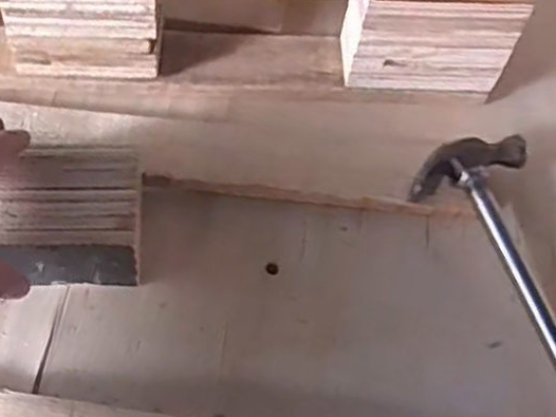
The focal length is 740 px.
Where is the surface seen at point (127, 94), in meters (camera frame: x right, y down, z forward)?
(-0.131, -0.099, 0.638)

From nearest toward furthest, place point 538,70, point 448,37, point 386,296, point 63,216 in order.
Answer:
point 63,216 → point 386,296 → point 448,37 → point 538,70

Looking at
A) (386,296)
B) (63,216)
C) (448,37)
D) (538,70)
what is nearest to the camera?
(63,216)

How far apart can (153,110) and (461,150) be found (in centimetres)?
25.4

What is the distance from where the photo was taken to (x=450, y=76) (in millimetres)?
641

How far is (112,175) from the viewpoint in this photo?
519 mm

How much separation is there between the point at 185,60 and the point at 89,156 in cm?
15.4

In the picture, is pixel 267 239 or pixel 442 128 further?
pixel 442 128

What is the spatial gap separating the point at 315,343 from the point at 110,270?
0.154 metres

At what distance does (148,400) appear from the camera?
0.490 metres

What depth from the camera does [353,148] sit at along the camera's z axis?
0.620 meters

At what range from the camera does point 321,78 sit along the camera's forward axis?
0.650 metres

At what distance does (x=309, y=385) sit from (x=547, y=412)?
0.525ft

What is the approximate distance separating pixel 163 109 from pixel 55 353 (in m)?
0.247

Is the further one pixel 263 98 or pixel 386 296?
pixel 263 98

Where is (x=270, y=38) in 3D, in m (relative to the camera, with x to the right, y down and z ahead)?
(-0.010, -0.149, 0.674)

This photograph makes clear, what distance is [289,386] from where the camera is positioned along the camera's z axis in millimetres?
510

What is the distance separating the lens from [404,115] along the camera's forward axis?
650 mm

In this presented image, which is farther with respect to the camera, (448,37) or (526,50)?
(526,50)

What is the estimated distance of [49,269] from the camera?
504 millimetres

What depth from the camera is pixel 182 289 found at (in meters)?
0.541

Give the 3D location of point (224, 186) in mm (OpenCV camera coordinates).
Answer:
(-43, -17, 582)

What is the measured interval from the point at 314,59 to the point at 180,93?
0.391 feet
